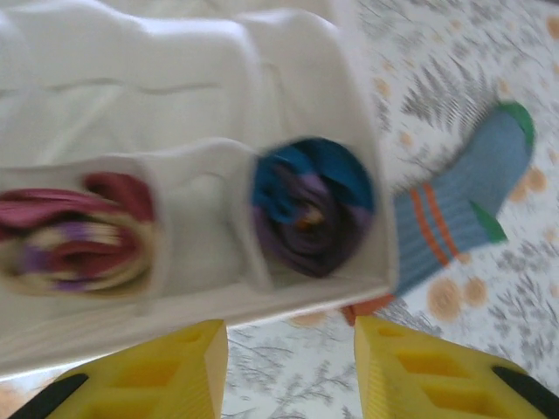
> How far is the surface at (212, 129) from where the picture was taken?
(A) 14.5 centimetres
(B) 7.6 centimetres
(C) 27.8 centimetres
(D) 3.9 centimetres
C
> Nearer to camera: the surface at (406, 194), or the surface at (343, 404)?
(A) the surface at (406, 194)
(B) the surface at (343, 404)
B
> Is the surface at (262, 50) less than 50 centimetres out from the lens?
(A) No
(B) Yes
B
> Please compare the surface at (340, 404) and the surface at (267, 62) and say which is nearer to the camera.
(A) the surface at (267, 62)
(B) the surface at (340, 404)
A
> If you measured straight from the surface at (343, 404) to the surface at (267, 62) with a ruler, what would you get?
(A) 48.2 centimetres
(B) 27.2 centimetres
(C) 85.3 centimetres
B
